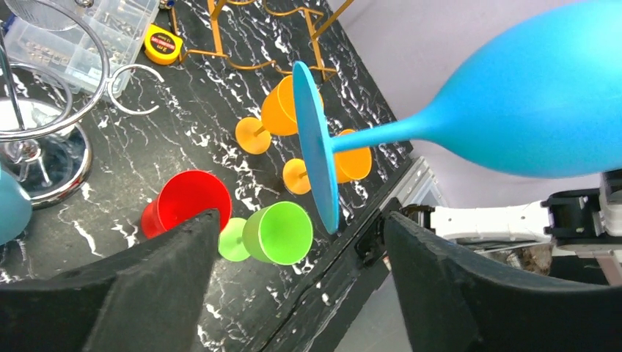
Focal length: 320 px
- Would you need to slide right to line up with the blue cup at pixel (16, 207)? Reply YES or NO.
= NO.
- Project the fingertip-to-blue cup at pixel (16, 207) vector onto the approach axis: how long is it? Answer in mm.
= 85
